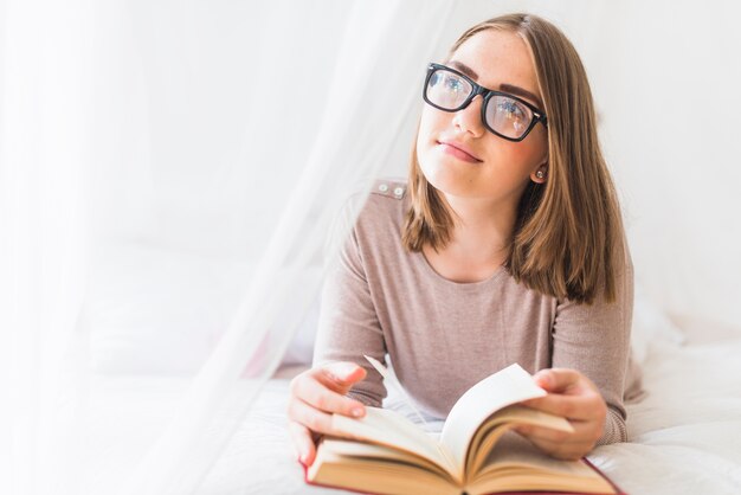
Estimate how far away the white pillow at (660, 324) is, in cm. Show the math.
Endpoints: (640, 282), (640, 364)
Actual size ≈ 18.8 cm
Apparent size = 364 - 282 = 82 px
Focal length ≈ 850 px
Depth = focal length × actual size / apparent size = 850 × 18.8 / 82 = 194.9 cm
